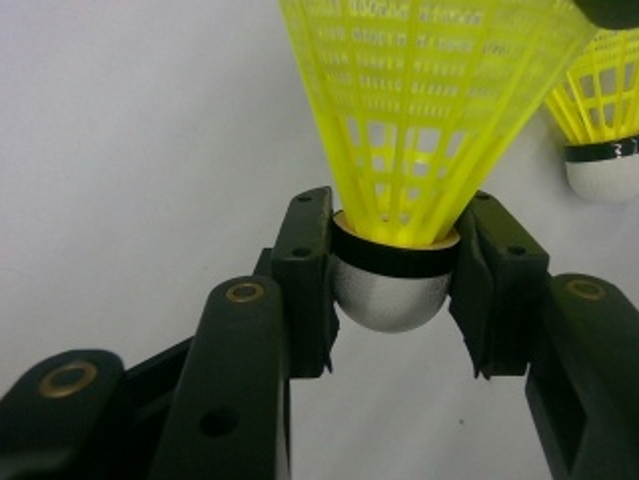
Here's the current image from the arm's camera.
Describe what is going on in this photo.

A dark gripper has its two jaws on either side of the rounded base of a yellow shuttlecock. Another yellow shuttlecock with a white base is partly in view at the upper right. The background is a plain, pale surface.

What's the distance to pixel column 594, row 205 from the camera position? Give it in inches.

6.2 inches

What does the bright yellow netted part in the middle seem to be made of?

It seems to be made of plastic.

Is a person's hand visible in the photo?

No, there is no person's hand in view.

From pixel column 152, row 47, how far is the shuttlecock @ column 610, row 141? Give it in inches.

6.7 inches

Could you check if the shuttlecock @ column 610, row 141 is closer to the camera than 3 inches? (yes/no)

no

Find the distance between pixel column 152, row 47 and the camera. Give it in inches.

6.9 inches

